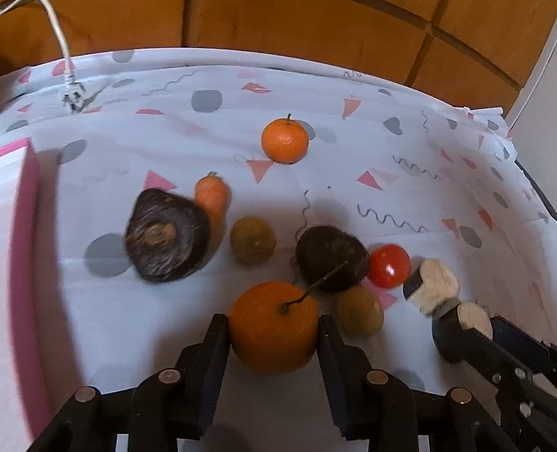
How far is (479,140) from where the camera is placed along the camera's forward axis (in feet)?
1.368

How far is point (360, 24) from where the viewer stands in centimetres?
35.5

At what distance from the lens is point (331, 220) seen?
0.207 metres

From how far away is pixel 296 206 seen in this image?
20.9cm

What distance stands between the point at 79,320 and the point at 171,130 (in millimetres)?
176

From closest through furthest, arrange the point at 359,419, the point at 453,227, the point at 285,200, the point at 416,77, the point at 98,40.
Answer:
1. the point at 359,419
2. the point at 285,200
3. the point at 453,227
4. the point at 98,40
5. the point at 416,77

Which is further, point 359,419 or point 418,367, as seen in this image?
point 418,367

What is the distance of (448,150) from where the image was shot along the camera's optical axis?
36.4 centimetres

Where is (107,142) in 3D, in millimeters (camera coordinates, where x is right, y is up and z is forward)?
(-141, 72, 202)

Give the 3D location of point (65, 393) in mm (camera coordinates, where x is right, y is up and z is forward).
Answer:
(-99, -75, 87)

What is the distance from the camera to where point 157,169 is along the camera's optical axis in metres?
0.199

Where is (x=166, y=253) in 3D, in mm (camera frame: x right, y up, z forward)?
(-55, -13, 132)

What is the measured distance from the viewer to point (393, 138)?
32.7 centimetres

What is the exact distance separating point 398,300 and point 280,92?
0.237 meters

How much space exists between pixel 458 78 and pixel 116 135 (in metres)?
0.611

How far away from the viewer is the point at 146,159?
202 mm

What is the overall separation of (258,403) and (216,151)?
190 millimetres

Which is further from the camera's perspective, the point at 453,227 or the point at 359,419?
the point at 453,227

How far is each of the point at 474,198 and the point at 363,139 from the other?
163 mm

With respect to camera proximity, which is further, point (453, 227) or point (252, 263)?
point (453, 227)

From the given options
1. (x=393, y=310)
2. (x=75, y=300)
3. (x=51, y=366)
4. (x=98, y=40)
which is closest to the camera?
(x=51, y=366)

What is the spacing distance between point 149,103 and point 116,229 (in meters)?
0.152

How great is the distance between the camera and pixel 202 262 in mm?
157
